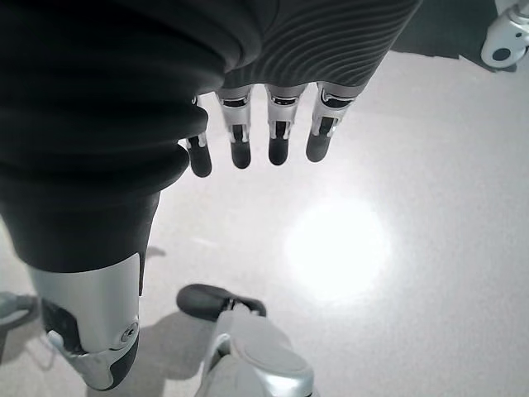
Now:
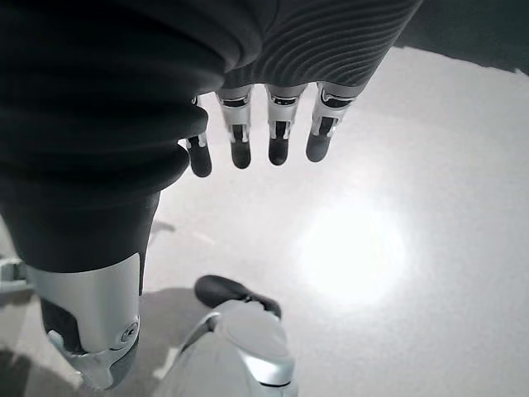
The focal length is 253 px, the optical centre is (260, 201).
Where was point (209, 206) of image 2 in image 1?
[184, 216]
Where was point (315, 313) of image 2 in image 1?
[299, 308]
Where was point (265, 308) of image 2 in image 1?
[251, 310]
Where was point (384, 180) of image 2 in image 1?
[349, 172]
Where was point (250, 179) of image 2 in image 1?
[222, 185]
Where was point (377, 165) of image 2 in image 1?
[341, 159]
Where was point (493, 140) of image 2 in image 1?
[443, 124]
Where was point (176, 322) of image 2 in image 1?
[162, 337]
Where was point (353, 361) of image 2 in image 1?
[342, 351]
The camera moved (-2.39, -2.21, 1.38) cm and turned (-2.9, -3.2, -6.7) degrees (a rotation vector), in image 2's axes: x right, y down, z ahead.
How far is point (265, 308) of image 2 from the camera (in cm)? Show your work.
Match in image 1: (251, 310)
Lens distortion: small
With the camera's turn undone = (251, 310) rotated by (2.9, 3.2, 6.7) degrees = (254, 294)
Parallax in y = 294 − 308 = -14 px
Pixels from centre = 294 − 201 = 93 px
Depth = (focal length × move down − pixels from centre × move ahead) ÷ parallax = (253 × (-2.21) − 93 × 1.38) ÷ (-14) = (-559.13 − 128.34) ÷ (-14) = -687.47 ÷ (-14) = 49.1 cm
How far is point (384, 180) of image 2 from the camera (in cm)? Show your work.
Match in image 1: (349, 172)
Lens distortion: small
With the camera's turn undone = (349, 172) rotated by (2.9, 3.2, 6.7) degrees = (369, 170)
Parallax in x = 369 − 384 = -15 px
Pixels from centre = 369 − 260 = 109 px
Depth = (focal length × move right − pixels from centre × move ahead) ÷ parallax = (253 × (-2.39) − 109 × 1.38) ÷ (-15) = (-604.67 − 150.42) ÷ (-15) = -755.09 ÷ (-15) = 50.3 cm
